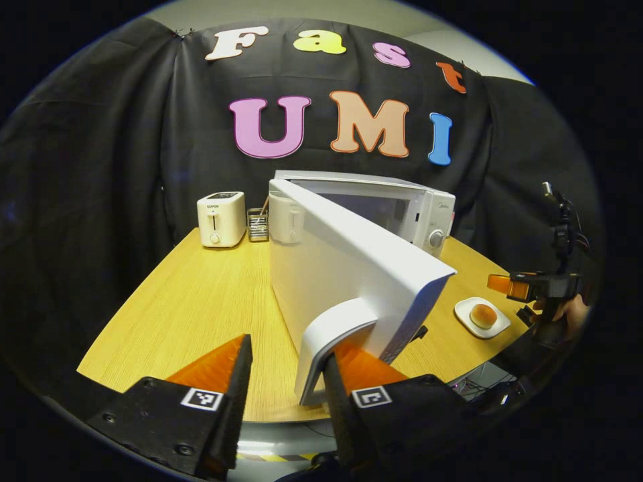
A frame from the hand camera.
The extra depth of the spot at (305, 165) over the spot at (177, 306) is 17 inches.
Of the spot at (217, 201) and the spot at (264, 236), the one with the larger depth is the spot at (264, 236).
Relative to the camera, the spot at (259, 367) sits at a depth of 9 inches.
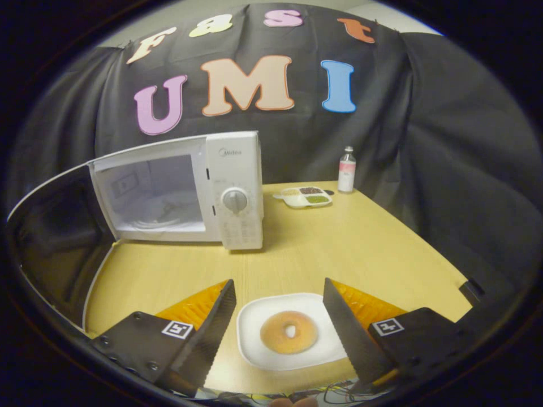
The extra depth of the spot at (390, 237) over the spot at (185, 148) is 3 inches.
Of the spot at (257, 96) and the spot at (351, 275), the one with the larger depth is the spot at (257, 96).
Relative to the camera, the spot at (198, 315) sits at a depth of 3 inches.
